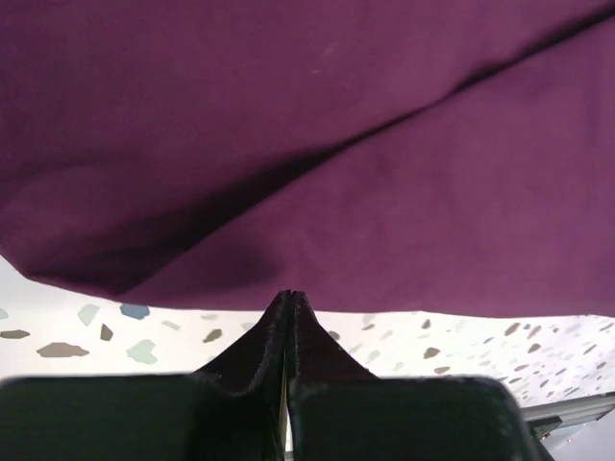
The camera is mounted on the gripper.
State how much farther from the camera the spot at (551, 296) is than the spot at (501, 37). Report lengths in centimeters. Digits only.
12.4
